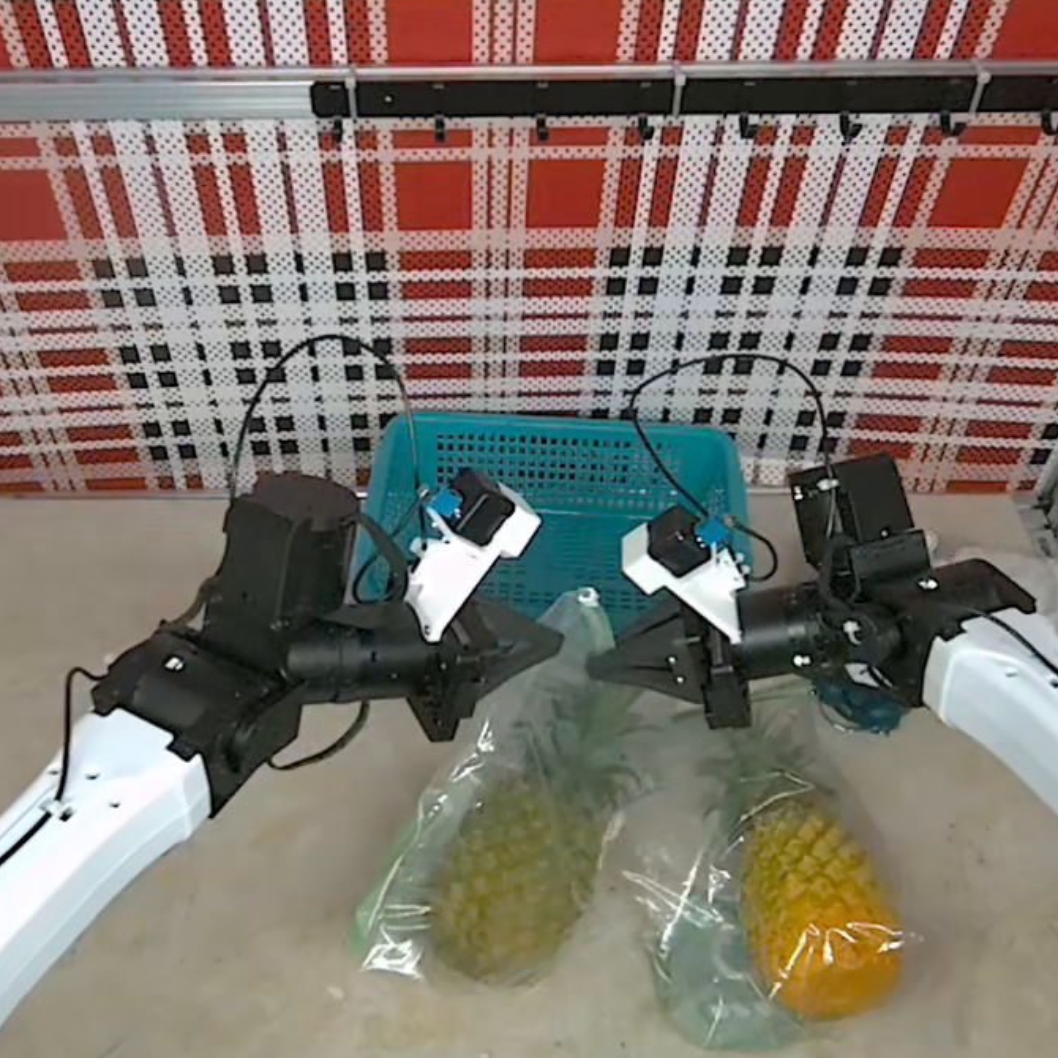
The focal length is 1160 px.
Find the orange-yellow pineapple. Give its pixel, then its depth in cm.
(826, 911), 82.6 cm
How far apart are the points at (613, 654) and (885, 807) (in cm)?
33.3
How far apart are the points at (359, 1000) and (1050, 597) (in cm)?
66.8
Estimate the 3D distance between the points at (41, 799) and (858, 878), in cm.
59.6
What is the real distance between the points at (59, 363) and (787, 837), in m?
0.816
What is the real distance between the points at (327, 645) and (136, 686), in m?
0.110
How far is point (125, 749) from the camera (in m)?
0.527
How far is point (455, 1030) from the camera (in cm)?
88.0
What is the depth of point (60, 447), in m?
1.231
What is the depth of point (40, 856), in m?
0.482
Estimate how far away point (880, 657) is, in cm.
63.9
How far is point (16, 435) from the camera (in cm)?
121.3
